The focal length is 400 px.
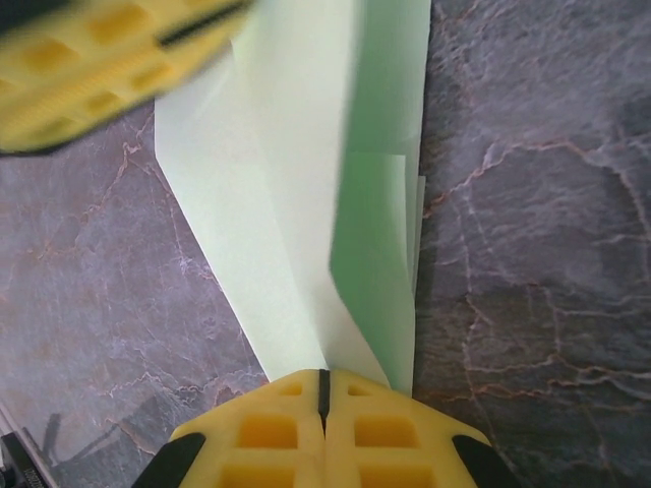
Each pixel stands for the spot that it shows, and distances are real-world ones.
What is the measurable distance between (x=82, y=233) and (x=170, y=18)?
15.9 centimetres

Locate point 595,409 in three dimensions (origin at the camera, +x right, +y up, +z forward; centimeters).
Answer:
(4.1, -2.6, 6.0)

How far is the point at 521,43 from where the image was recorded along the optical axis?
0.060 m

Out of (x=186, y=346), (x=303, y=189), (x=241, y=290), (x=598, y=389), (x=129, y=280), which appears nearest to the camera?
(x=598, y=389)

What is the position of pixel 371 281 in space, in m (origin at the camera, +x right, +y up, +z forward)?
(0.009, -0.008, 0.081)

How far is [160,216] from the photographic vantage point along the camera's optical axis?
0.140m

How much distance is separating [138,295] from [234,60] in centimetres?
10.5

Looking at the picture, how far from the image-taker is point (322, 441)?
0.061 m

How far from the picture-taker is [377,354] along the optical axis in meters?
0.084

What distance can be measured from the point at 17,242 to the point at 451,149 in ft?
1.046

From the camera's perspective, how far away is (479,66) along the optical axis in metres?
0.065

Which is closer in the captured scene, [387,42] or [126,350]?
[387,42]

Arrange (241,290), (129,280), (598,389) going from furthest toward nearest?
(129,280)
(241,290)
(598,389)

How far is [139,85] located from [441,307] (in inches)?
3.16

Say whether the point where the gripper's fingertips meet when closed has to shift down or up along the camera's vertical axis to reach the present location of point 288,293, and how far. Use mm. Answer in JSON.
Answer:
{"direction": "up", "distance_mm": 22}

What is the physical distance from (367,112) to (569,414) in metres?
0.062

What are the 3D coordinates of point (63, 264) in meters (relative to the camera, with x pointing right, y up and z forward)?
(-0.147, -0.013, 0.218)

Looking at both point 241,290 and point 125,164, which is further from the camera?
point 125,164

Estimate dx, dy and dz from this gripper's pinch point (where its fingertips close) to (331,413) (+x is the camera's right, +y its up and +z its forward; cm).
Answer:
(0.0, 0.5, -2.4)

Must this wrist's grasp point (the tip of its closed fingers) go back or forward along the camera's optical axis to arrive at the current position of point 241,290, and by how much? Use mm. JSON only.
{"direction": "forward", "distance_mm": 19}

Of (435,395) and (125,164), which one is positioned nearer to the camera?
(435,395)

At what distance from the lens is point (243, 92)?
0.098 meters

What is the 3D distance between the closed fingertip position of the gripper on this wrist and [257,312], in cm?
2.9

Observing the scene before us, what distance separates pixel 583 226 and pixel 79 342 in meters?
0.243

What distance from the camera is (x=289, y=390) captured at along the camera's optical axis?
7.9 centimetres

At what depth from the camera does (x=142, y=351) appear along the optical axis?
164 millimetres

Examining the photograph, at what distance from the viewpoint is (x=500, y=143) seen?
0.064m
